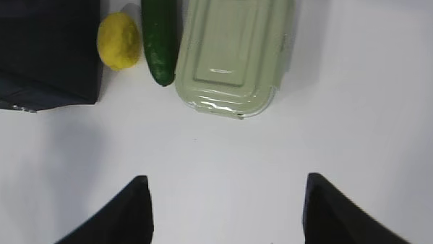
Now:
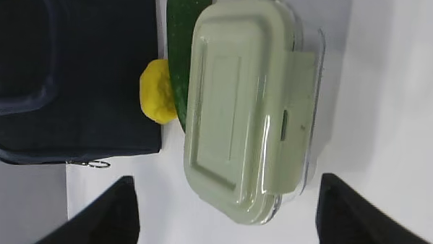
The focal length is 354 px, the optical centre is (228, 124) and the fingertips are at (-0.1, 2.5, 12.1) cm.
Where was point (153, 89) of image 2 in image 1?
[118, 34]
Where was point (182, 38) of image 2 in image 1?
out of view
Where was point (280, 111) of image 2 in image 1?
[281, 34]
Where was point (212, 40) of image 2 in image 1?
out of view
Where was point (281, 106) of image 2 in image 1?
[282, 31]
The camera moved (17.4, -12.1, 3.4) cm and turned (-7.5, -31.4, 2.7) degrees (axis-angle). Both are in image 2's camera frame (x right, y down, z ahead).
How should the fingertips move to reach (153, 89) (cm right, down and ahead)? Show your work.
Same point in image 1: (118, 34)
Lens distortion: small
Corrected for the turn = (118, 34) rotated by (7.5, 31.4, -2.7) degrees = (312, -15)
Parallax in x = 312 - 153 = 159 px
Pixels from centre = 312 - 228 = 84 px
Depth = (focal length * move right - pixels from centre * move ahead) / parallax = (354 * 17.4 - 84 * 3.4) / 159 = (6159.6 - 285.6) / 159 = 5874 / 159 = 36.9 cm
Right of the camera = (x - centre x) * depth / focal length = (153 - 228) * 36.9 / 354 = -7.8 cm
Down from the camera = (y - centre y) * depth / focal length = (89 - 124) * 36.9 / 354 = -3.6 cm
From the fingertips = (right, down, depth) - fingertips = (-7.8, -3.6, 36.9) - (-0.1, 2.5, 12.1) = (-7.7, -6.1, 24.8) cm
Between the fingers? no
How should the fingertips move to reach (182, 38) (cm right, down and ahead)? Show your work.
Same point in image 1: out of view, so can't triangulate
Depth by eye: about 32.7 cm
Right of the camera = (x - centre x) * depth / focal length = (182 - 228) * 32.7 / 354 = -4.2 cm
Down from the camera = (y - centre y) * depth / focal length = (38 - 124) * 32.7 / 354 = -7.9 cm
From the fingertips = (right, down, depth) - fingertips = (-4.2, -7.9, 32.7) - (-0.1, 2.5, 12.1) = (-4.1, -10.4, 20.6) cm
Between the fingers? no
